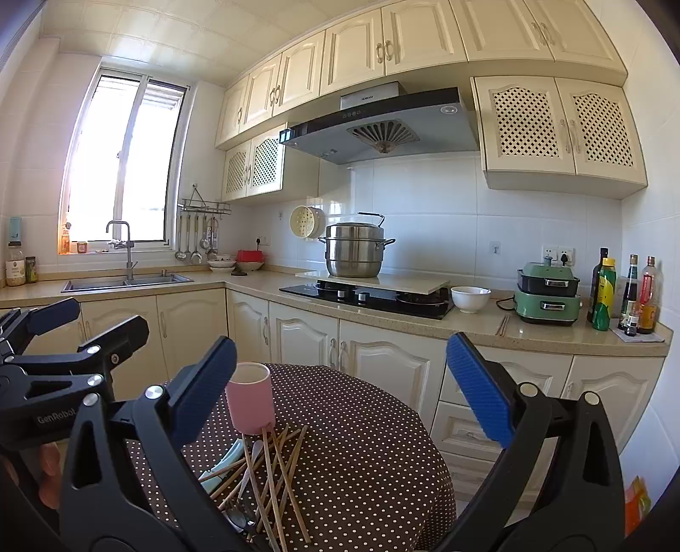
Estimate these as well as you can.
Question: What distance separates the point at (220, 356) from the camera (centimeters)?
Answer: approximately 9.3 cm

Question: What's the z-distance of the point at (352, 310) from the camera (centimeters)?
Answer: approximately 92.4 cm

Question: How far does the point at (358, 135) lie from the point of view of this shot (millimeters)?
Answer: approximately 1177 mm

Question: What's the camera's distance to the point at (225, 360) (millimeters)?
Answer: approximately 96 mm

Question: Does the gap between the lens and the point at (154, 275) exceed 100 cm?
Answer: yes

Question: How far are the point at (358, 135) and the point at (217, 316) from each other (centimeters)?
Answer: approximately 123.8 cm

